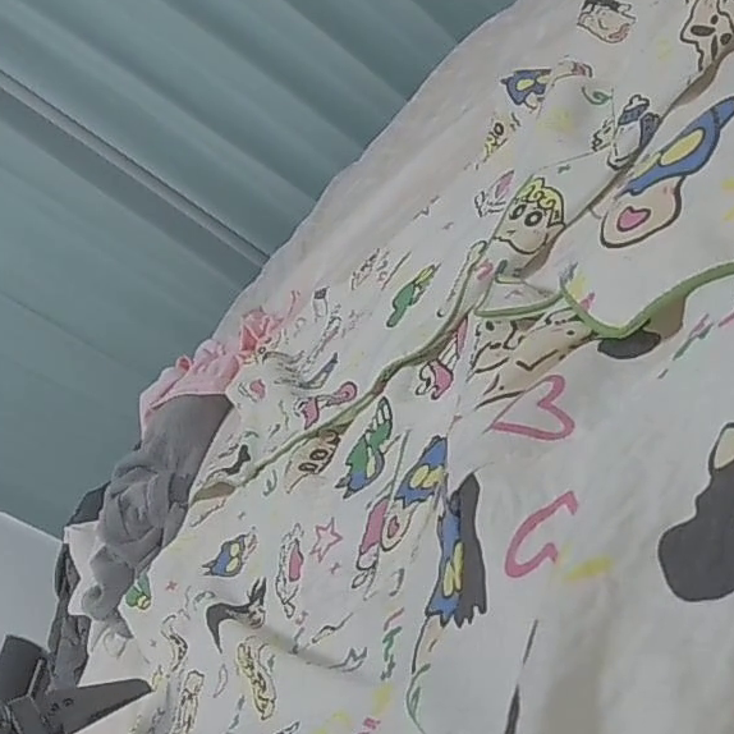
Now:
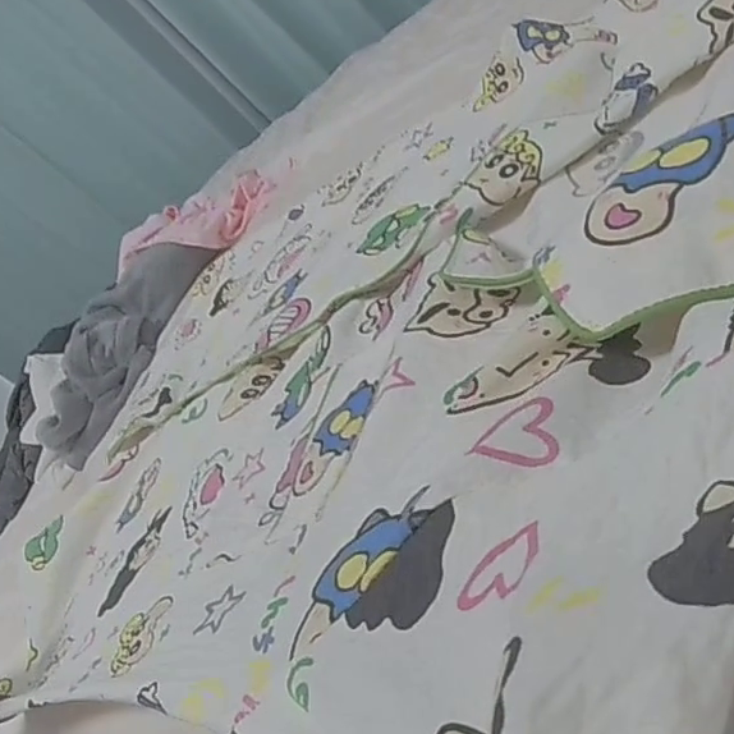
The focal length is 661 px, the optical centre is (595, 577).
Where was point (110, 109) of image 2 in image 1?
[112, 266]
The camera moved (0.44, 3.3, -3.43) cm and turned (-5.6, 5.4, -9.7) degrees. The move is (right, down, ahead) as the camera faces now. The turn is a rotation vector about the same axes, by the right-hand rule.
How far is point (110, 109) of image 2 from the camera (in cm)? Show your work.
In image 1: (112, 266)
Lens distortion: too large to triangulate
Estimated depth ≈ 129.0 cm
